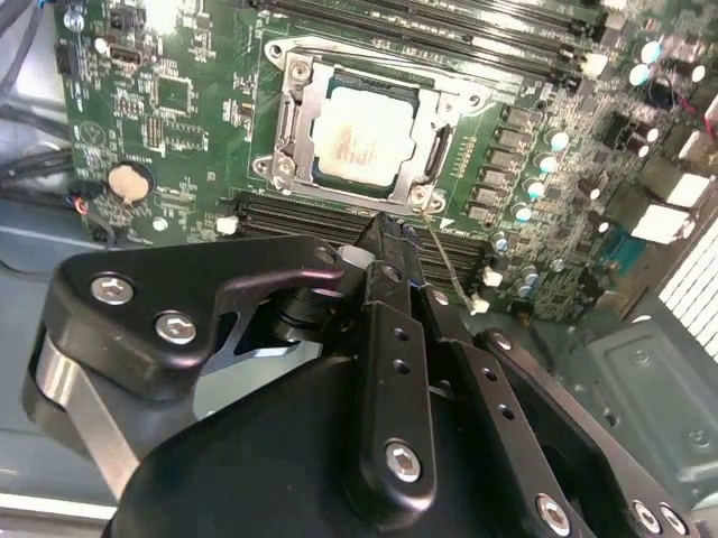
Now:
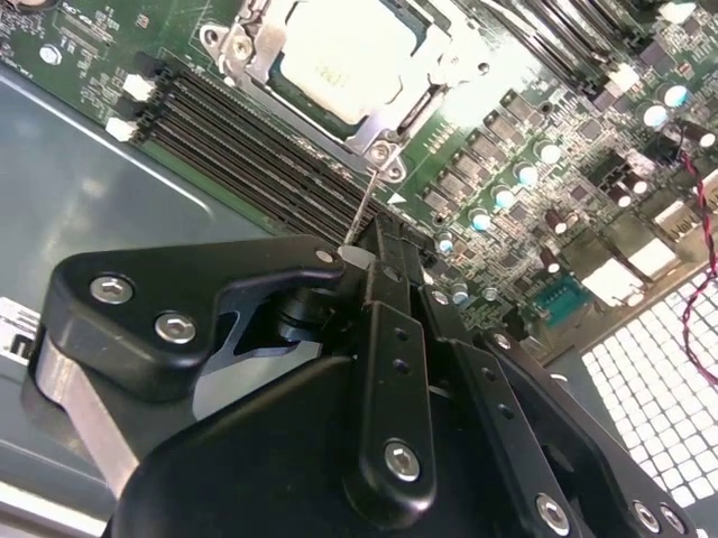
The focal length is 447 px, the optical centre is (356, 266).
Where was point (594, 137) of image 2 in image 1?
[593, 109]
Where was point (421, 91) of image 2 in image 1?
[431, 139]
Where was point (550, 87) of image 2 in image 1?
[536, 89]
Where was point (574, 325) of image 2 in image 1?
[644, 267]
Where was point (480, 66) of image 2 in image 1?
[471, 99]
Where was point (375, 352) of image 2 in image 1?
on the gripper
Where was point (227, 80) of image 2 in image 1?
[283, 191]
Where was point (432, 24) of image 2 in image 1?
[420, 89]
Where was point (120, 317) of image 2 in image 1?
on the gripper
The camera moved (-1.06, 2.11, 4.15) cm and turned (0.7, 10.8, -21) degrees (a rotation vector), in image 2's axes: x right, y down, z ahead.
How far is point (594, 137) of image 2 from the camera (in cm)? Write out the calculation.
In image 1: (593, 109)
Lens distortion: small
Corrected for the turn = (593, 109) rotated by (-0.7, -10.8, 21) degrees = (530, 200)
Parallax in x = 530 - 594 = -64 px
Pixels from centre = 530 - 356 = 174 px
Depth = (focal length * move right - pixels from centre * move ahead) / parallax = (447 * (-1.06) - 174 * 4.15) / (-64) = (-473.82 - 722.1) / (-64) = -1195.92 / (-64) = 18.7 cm
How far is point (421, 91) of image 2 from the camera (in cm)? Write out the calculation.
In image 1: (431, 139)
Lens distortion: small
Corrected for the turn = (431, 139) rotated by (-0.7, -10.8, 21) degrees = (386, 167)
Parallax in y = 167 - 91 = 76 px
Pixels from centre = 167 - 266 = -99 px
Depth = (focal length * move down - pixels from centre * move ahead) / parallax = (447 * 2.11 - (-99) * 4.15) / 76 = (943.17 - (-410.85)) / 76 = 1354.02 / 76 = 17.8 cm
